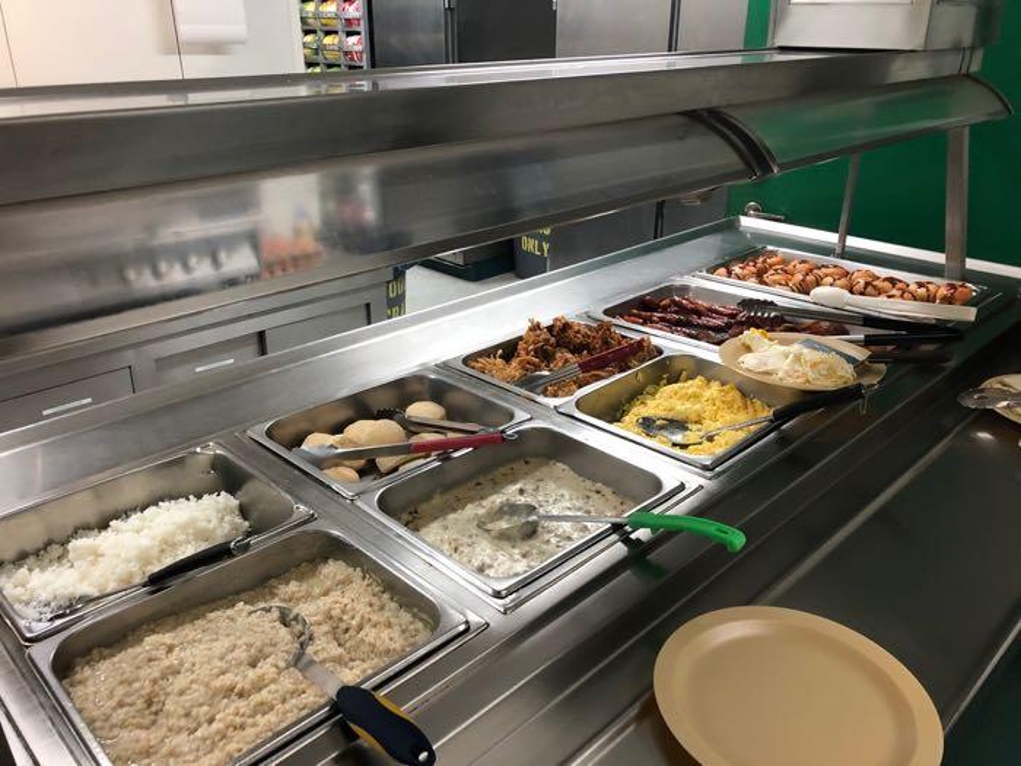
So which is further, the spot at pixel 470,546 or the beige plastic plate at 789,340? The beige plastic plate at 789,340.
which one is more distant the red-handled utensil at 401,448 or the spot at pixel 439,146 The red-handled utensil at 401,448.
What's the as-the-crow-flies distance from the green-handled ladle at 531,518 to the beige plastic plate at 789,340? Roughly 0.60m.
Please report the distance between the lens and the stainless steel tray at 508,453. Roughly 1.51m.
